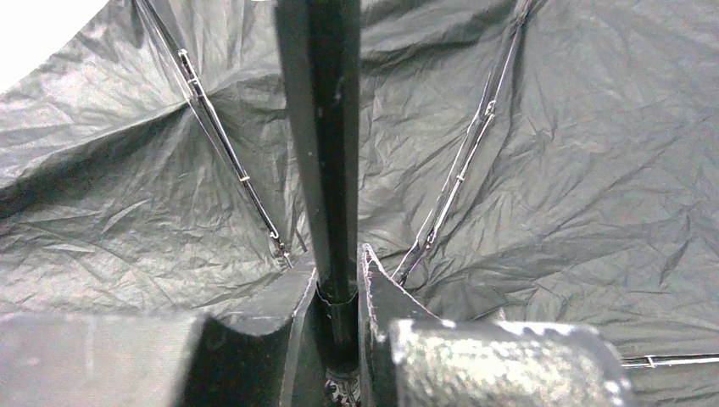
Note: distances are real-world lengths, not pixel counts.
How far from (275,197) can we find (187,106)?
10.9cm

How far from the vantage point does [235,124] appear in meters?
0.302

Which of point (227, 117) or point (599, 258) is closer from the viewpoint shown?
point (599, 258)

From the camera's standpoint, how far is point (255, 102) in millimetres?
308

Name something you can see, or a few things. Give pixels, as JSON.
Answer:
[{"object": "shaft", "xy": [326, 153]}]

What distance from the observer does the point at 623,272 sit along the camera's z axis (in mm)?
238

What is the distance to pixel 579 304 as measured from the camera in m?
0.237

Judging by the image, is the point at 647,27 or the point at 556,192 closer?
the point at 556,192

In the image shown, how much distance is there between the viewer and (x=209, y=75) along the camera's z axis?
324 millimetres

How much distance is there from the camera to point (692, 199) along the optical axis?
24.5 centimetres

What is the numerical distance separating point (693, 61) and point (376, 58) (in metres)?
0.260

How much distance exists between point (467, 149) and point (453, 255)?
92 millimetres

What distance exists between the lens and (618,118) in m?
0.282

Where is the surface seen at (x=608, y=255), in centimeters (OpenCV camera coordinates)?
(16.9, 3.2, 24.5)

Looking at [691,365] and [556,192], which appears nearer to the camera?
[691,365]

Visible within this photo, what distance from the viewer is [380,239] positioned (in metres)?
0.292

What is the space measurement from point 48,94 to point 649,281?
1.603 feet

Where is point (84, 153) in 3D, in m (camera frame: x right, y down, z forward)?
(-0.212, -0.043, 0.281)
